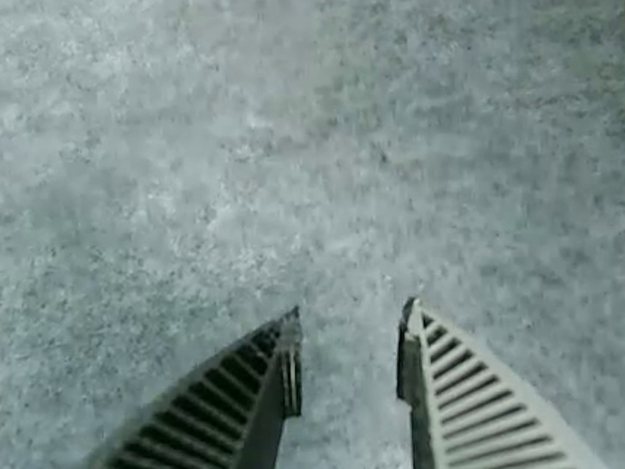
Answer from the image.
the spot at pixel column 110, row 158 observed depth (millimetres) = 214
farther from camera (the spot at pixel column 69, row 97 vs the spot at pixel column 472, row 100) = spot at pixel column 69, row 97
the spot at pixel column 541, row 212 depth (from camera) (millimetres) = 173
